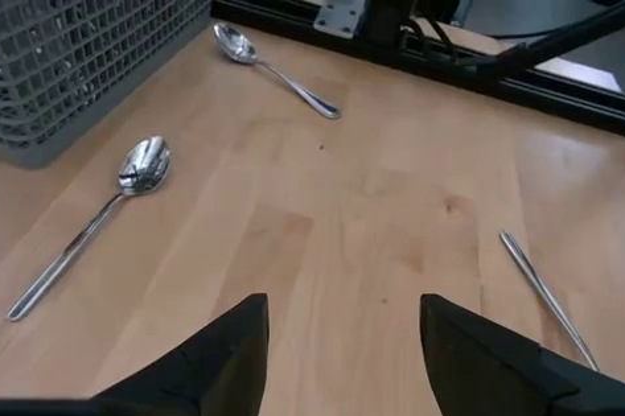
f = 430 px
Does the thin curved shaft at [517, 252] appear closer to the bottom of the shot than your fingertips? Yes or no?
No.
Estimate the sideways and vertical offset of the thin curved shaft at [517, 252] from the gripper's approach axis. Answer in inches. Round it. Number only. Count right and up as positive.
[+7, -3]
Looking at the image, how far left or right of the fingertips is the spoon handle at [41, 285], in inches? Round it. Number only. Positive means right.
-7
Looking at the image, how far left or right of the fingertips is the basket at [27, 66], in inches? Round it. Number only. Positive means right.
-8
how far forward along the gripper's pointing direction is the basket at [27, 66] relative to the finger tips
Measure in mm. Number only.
213
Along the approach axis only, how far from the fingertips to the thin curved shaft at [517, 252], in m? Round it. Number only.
0.25
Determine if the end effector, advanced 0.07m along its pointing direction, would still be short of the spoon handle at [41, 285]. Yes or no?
Yes.
